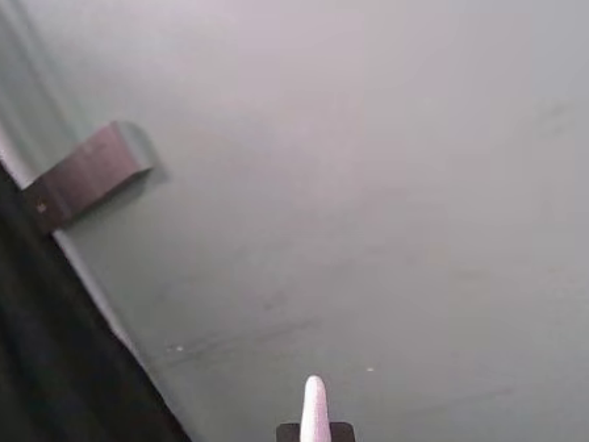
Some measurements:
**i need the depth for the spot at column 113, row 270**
92.4 cm

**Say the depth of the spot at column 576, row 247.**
64.2 cm

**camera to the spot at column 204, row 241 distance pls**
83.3 cm

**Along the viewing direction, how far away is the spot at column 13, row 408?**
83.7 cm

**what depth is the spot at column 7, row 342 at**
85.3 cm

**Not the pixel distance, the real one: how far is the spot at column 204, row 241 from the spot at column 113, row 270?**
21.1 cm

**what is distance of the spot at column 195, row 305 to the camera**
88.0 cm

